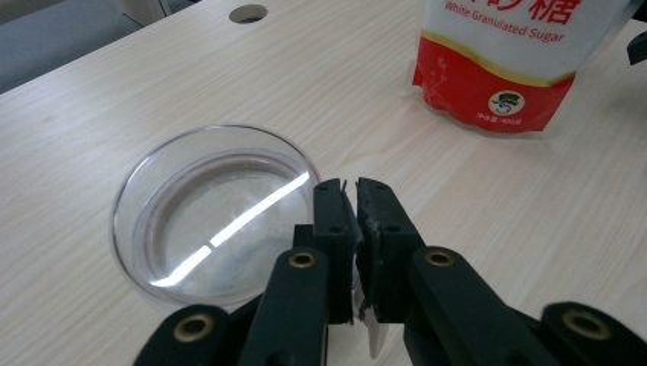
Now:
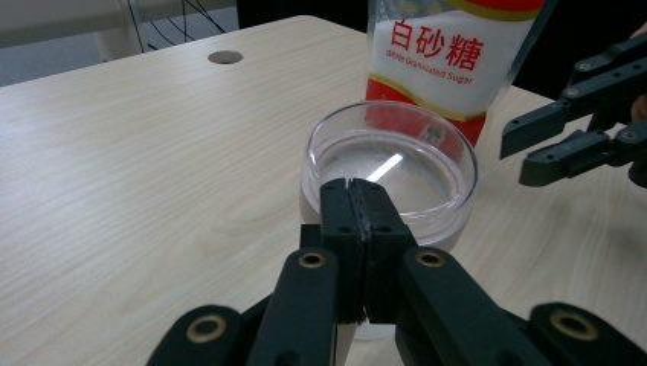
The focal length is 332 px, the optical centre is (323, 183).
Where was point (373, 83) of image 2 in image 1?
[426, 43]
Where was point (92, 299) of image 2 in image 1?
[155, 321]
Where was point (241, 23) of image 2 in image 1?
out of view
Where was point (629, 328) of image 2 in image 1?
out of view
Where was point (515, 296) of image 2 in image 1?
[607, 300]
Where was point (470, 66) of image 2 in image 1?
[563, 19]
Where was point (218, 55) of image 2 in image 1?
[240, 12]
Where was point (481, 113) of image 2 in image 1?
[569, 75]
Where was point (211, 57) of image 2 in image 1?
[232, 15]
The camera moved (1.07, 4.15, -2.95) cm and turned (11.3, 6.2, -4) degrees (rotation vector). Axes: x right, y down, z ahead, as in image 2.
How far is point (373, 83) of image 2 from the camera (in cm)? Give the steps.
In image 1: (426, 43)
Lens distortion: small
Corrected for the turn = (426, 43) rotated by (-11.3, -6.2, 4) degrees = (389, 123)
Shift in y = 123 - 83 = 40 px
Pixels from centre = 123 - 183 = -60 px
Depth = (focal length * move down - pixels from centre * move ahead) / shift = (332 * 4.15 - (-60) * (-2.95)) / 40 = (1377.8 - 177) / 40 = 1200.8 / 40 = 30.0 cm
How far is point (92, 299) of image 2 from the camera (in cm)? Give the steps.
In image 1: (155, 321)
Lens distortion: small
Corrected for the turn = (155, 321) rotated by (-11.3, -6.2, 4) degrees = (70, 403)
Shift in y = 403 - 299 = 104 px
Pixels from centre = 403 - 183 = 220 px
Depth = (focal length * move down - pixels from centre * move ahead) / shift = (332 * 4.15 - 220 * (-2.95)) / 104 = (1377.8 - (-649)) / 104 = 2026.8 / 104 = 19.5 cm
